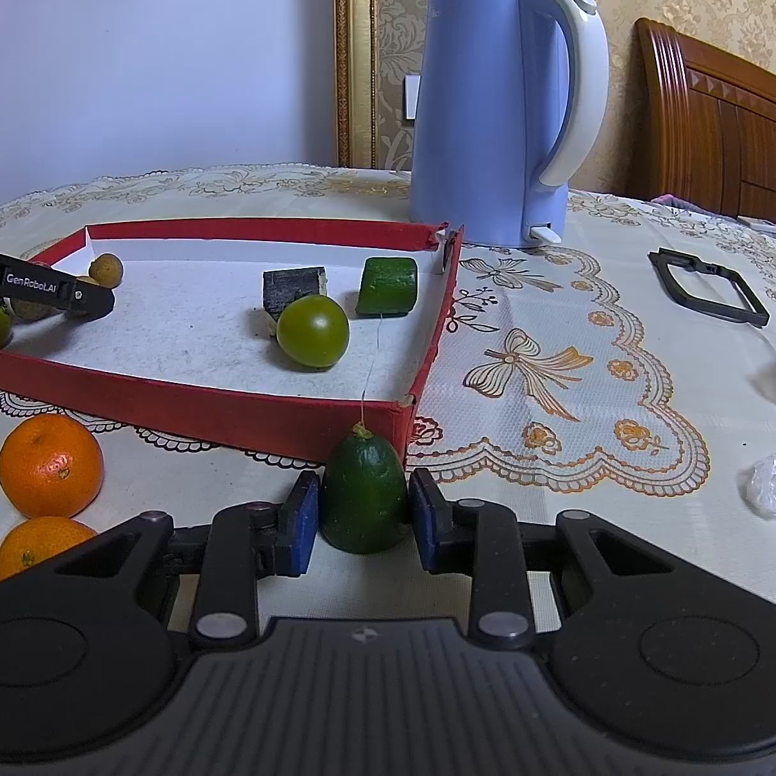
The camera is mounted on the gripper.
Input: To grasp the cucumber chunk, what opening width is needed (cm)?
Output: About 3.2 cm across.
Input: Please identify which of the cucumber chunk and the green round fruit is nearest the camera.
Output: The green round fruit is closer.
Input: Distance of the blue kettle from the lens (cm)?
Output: About 32.9 cm.
